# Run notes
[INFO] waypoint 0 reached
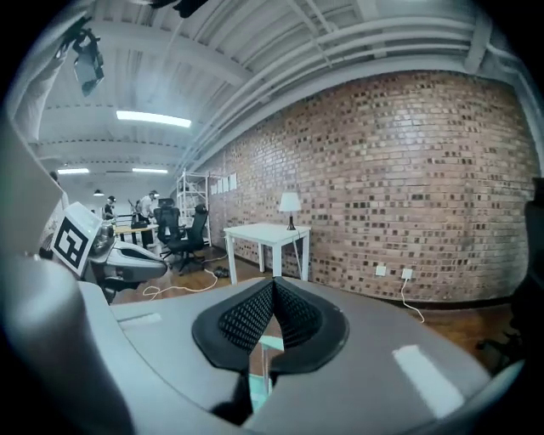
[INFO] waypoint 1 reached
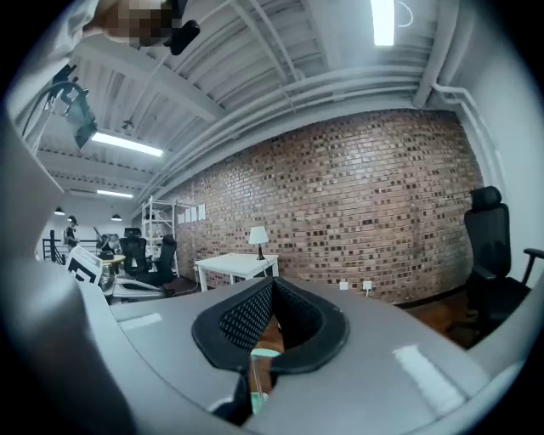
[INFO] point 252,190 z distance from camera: 1.75m
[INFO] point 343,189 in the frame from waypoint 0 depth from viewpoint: 1.13m
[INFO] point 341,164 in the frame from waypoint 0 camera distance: 1.12m
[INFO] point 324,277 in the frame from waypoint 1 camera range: 1.28m
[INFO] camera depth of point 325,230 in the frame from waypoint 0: 1.28m
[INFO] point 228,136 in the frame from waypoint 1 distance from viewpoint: 1.71m
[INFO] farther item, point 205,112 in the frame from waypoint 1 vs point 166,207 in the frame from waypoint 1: Point 166,207 in the frame from waypoint 1
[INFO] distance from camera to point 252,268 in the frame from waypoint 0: 1.96m
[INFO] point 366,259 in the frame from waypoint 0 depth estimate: 1.02m
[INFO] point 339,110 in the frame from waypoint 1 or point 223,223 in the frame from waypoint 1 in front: Point 339,110 in the frame from waypoint 1
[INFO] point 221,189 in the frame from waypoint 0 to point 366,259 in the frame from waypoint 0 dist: 2.76m
